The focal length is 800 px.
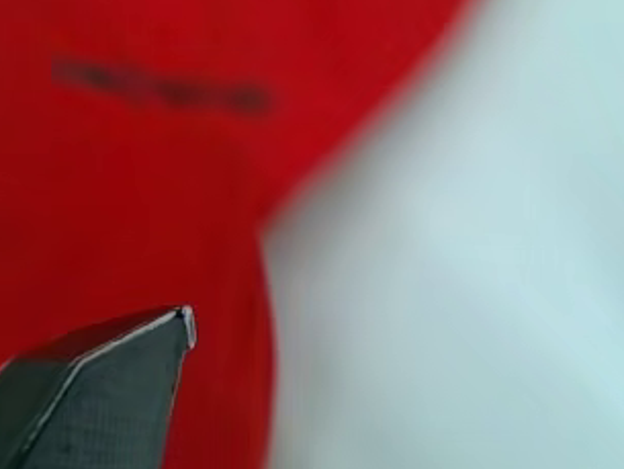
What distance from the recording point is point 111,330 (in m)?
0.09

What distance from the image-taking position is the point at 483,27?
0.616ft

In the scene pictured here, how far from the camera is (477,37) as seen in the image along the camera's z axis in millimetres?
187

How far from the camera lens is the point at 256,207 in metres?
0.18

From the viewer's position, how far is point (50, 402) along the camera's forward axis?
7.1cm

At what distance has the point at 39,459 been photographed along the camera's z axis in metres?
0.07

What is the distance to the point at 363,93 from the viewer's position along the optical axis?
0.18 m
